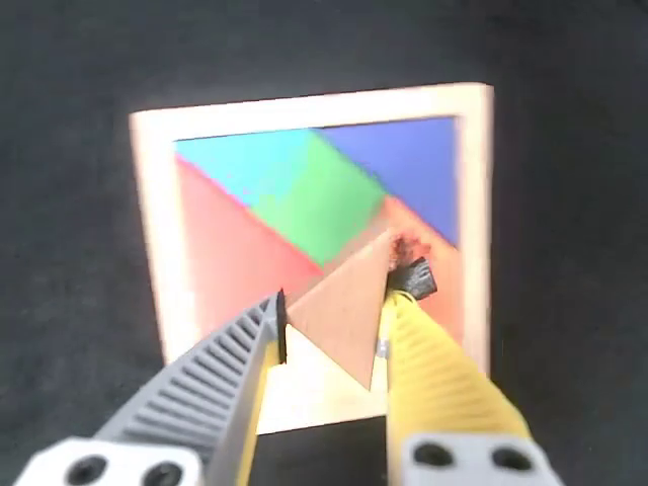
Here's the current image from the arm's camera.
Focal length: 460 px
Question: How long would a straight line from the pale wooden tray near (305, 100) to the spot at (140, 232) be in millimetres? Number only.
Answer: 74

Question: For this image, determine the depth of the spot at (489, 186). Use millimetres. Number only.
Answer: 168

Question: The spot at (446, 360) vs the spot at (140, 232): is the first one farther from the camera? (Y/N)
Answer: N.

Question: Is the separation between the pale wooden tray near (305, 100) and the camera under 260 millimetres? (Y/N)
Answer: Y.

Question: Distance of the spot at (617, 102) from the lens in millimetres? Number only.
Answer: 168

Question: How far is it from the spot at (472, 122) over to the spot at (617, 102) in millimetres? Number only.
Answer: 56

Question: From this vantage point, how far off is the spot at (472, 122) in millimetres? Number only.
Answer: 162

